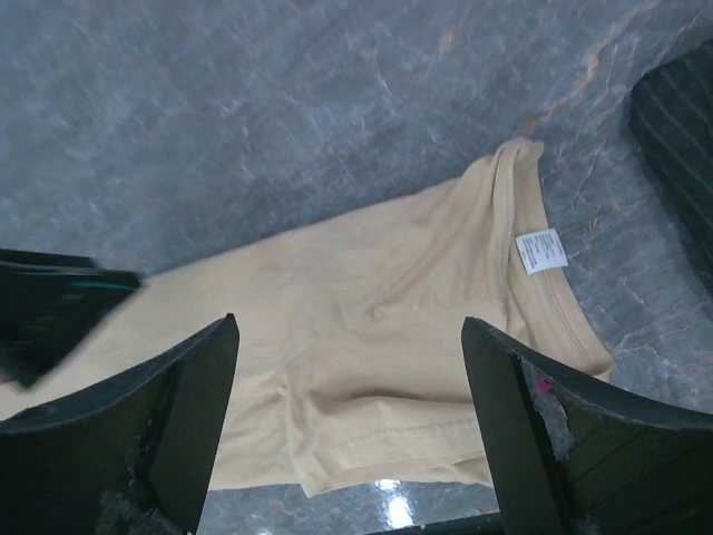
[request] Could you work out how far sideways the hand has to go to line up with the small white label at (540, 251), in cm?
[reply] Right by 14.0 cm.
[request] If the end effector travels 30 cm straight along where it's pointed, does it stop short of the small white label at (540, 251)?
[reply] Nope.
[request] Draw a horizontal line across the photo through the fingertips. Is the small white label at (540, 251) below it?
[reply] Nope.
